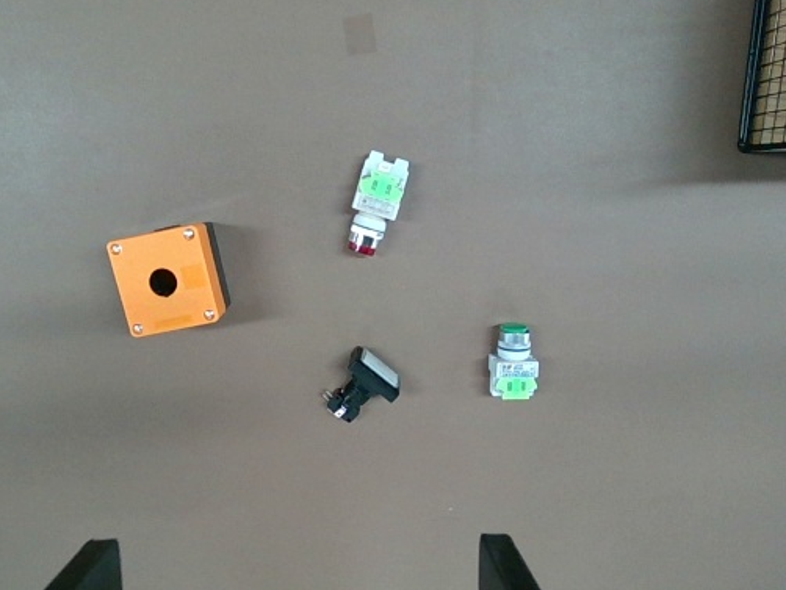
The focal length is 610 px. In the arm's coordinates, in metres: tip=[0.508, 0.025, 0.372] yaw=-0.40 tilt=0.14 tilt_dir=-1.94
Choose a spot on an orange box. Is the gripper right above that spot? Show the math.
Orange box: at (169, 268)
Where the gripper would land: (328, 293)
Error right in the picture ≈ -0.121 m
Error up in the picture ≈ 0.034 m
Picture right, in the arm's axes = (cos(yaw), sin(yaw)) = (cos(-0.40), sin(-0.40)) = (0.921, -0.389)
Picture up, in the arm's axes = (-sin(yaw), cos(yaw)) = (0.389, 0.921)
Move = error right · picture right + error up · picture up = -0.121 · (0.921, -0.389) + 0.034 · (0.389, 0.921) = (-0.098, 0.078) m
Goal = tip + move = (0.508, 0.025) + (-0.098, 0.078) = (0.410, 0.103) m
Distance to move = √((-0.098)² + 0.078²) = 0.125 m
Lined up (within 0.02 m)? 0.125 ≥ 0.02, so no
